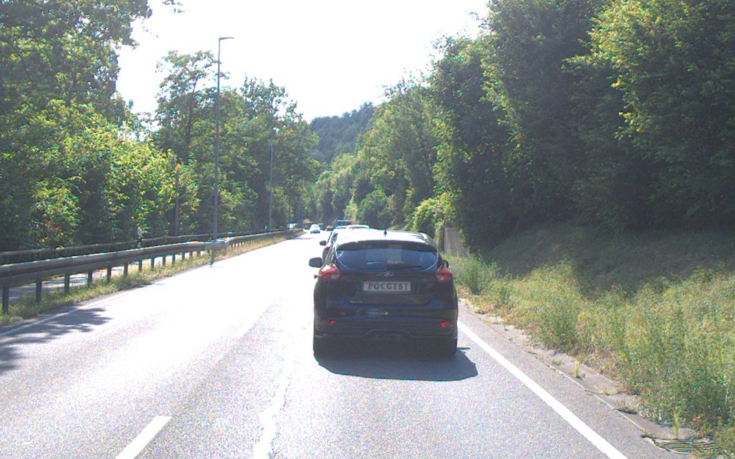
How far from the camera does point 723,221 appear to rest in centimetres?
1893

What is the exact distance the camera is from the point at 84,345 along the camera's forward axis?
12.8 metres

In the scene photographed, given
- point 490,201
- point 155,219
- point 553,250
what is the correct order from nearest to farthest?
point 553,250 → point 490,201 → point 155,219

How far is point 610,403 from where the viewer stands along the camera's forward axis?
872cm

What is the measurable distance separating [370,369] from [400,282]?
1.13m

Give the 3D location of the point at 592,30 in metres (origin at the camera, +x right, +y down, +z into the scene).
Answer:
(5.16, -4.37, 23.09)

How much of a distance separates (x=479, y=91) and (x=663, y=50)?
50.2ft

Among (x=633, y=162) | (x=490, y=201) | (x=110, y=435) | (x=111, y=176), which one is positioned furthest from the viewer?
(x=111, y=176)

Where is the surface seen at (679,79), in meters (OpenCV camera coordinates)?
(6.13, -2.80, 19.70)

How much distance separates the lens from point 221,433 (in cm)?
757

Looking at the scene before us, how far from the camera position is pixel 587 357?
11.6 m

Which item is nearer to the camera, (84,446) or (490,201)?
(84,446)

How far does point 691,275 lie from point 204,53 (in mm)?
65822

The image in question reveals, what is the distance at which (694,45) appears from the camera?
55.2ft

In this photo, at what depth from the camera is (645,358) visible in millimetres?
10098

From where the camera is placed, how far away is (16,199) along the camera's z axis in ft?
95.2

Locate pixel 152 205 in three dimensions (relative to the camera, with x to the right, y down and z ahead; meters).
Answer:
(-9.56, -1.01, 44.69)

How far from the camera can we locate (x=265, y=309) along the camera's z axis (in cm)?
1845

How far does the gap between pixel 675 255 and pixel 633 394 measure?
9.39 m

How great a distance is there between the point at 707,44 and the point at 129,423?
12.6 metres

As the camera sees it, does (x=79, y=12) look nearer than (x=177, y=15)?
Yes

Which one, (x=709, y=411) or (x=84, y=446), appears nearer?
(x=84, y=446)

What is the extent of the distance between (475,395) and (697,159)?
10087mm
